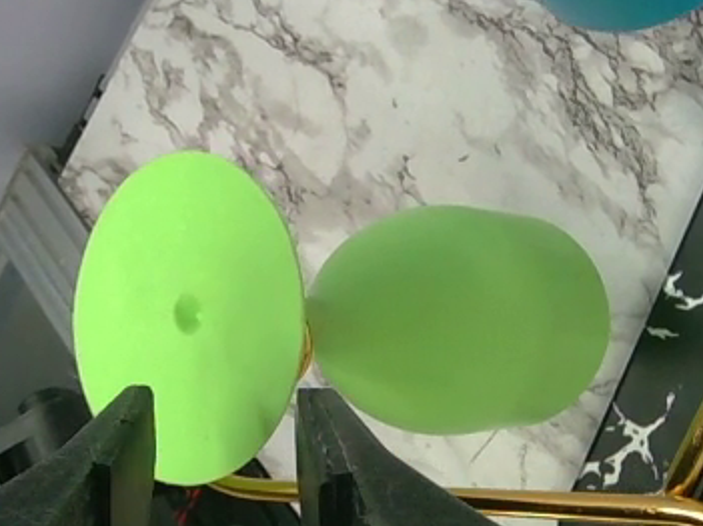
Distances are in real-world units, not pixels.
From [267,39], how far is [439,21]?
0.404 feet

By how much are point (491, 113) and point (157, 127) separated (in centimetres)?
25.9

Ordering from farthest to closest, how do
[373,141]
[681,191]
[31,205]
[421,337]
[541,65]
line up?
[31,205]
[373,141]
[541,65]
[681,191]
[421,337]

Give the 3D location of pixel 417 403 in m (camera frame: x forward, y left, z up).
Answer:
(0.233, -0.019, -0.041)

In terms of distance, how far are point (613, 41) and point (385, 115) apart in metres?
0.129

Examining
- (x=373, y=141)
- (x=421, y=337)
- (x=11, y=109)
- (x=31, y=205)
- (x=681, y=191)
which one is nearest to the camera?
(x=421, y=337)

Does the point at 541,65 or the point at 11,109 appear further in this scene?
the point at 11,109

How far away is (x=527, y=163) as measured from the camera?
0.425 meters

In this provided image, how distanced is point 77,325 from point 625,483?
285 mm

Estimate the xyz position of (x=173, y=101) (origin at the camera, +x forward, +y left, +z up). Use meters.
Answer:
(0.566, 0.130, 0.117)

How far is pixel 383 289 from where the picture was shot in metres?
0.226

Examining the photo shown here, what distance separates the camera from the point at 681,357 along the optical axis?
14.49 inches

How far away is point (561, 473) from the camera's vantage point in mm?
417

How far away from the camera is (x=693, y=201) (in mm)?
384

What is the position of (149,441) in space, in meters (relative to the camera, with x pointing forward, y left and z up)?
(0.129, 0.034, -0.030)

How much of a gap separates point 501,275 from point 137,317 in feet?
0.363

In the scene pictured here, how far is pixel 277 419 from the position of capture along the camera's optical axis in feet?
0.516

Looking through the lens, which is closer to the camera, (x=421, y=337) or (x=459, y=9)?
(x=421, y=337)

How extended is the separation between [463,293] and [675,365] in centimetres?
18.3

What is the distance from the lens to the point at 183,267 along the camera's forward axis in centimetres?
17.7

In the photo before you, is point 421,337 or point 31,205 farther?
point 31,205

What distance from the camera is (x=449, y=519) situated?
0.084 metres

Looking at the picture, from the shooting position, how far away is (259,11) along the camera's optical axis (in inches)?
20.53
